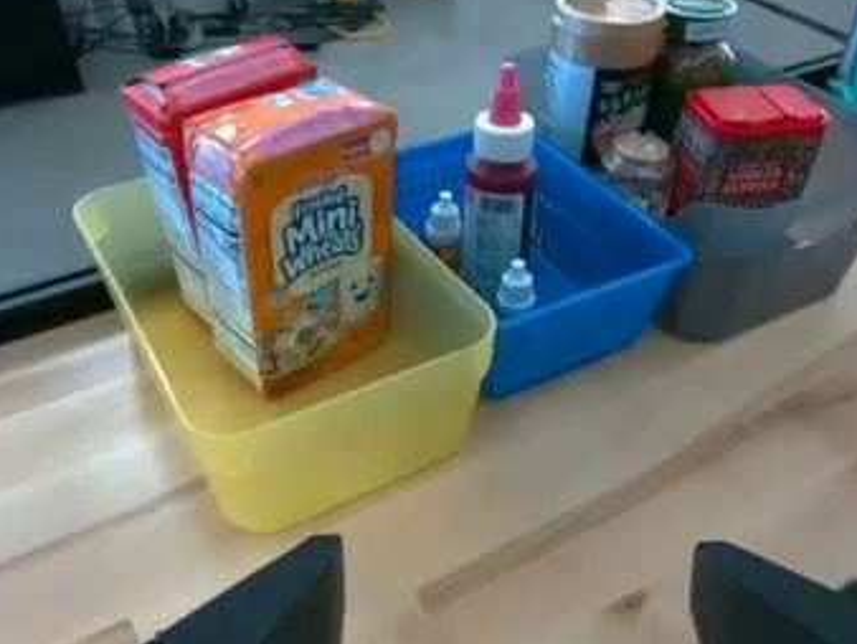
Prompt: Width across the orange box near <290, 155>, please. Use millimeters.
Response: About 82 mm.

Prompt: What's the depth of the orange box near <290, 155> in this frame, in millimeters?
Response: Its depth is about 303 mm.

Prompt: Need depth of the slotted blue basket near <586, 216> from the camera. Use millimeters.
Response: The camera is 422 mm from the slotted blue basket near <586, 216>.

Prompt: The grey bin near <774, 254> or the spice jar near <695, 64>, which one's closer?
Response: The nearer one is the grey bin.

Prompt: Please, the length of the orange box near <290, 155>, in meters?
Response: I'd guess 0.125 m.

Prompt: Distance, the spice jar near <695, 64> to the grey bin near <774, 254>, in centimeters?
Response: Best guess: 13.5 cm.

